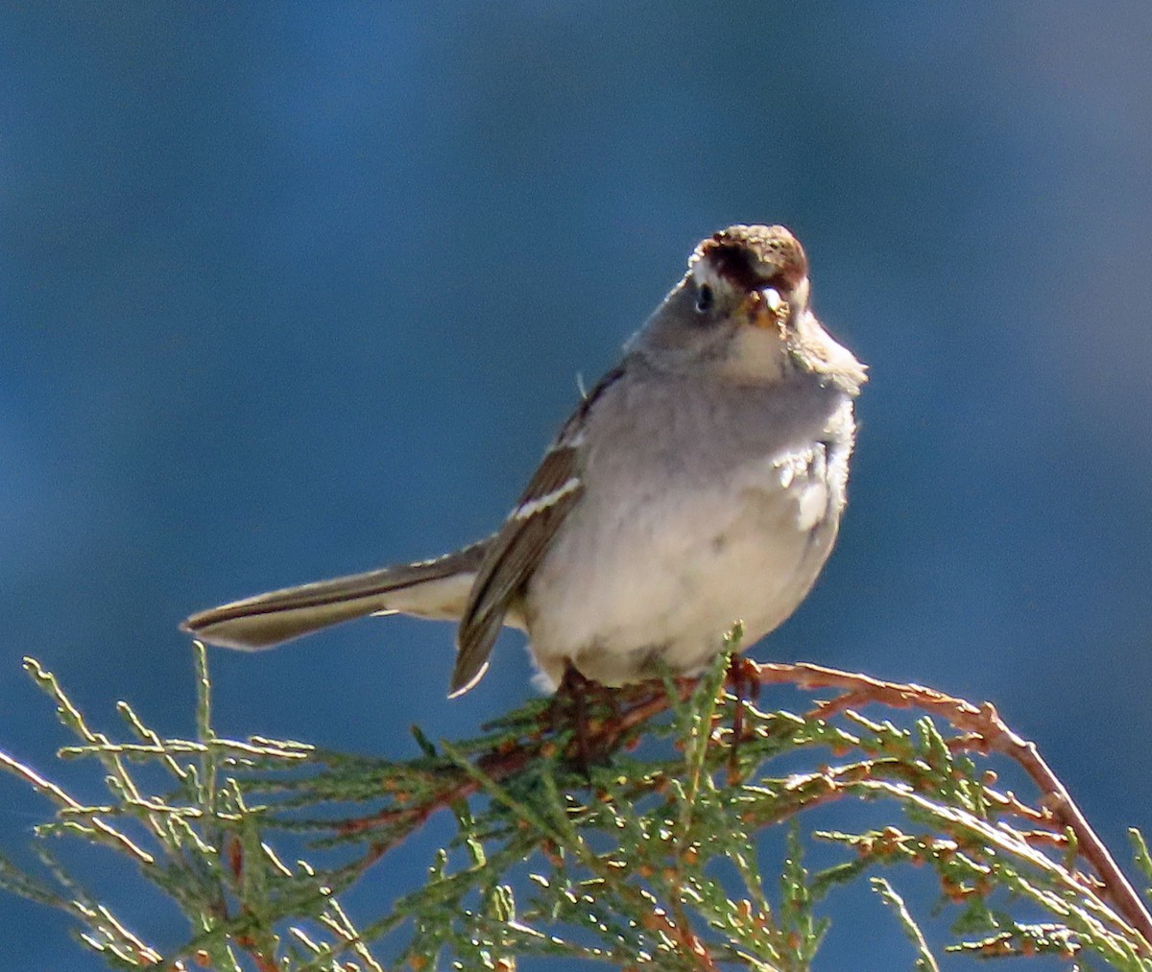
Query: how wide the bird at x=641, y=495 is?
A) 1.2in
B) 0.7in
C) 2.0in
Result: C
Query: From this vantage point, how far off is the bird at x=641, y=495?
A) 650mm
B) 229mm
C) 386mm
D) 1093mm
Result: C
